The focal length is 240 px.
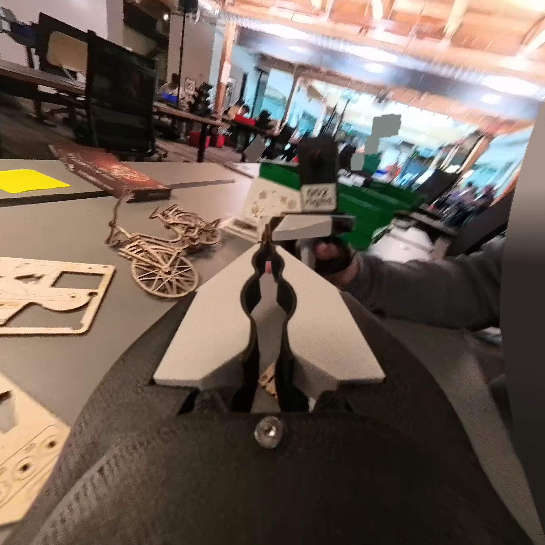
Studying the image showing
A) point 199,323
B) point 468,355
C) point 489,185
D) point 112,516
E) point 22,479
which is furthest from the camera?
point 489,185

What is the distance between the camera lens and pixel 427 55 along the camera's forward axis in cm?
432.2

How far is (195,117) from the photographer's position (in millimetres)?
2746

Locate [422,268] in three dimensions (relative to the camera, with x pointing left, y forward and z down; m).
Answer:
(-0.203, 0.320, -0.006)

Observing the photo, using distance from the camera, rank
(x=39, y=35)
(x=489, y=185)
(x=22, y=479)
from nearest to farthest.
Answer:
(x=22, y=479) < (x=39, y=35) < (x=489, y=185)

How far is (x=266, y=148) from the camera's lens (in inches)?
169.53

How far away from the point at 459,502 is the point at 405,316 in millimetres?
322

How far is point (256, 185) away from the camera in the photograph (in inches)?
18.91

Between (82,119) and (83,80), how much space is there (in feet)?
3.29

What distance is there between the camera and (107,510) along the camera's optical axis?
1.59 inches

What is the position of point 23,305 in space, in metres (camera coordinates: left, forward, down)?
(0.192, 0.182, 0.025)

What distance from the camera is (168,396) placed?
0.06 m

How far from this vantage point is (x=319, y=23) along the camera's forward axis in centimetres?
468.4

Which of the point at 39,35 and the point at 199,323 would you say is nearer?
the point at 199,323

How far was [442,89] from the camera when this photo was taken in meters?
4.68

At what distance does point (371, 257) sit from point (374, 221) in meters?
0.16

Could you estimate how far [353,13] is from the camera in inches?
175.13

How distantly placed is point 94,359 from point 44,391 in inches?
1.12

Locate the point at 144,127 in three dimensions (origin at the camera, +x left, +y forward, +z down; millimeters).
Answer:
(1032, 1897, -1173)

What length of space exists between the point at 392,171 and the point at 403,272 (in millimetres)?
4854

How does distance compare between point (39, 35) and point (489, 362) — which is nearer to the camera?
point (489, 362)

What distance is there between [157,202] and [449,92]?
21.700ft

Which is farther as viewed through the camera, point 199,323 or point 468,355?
point 468,355
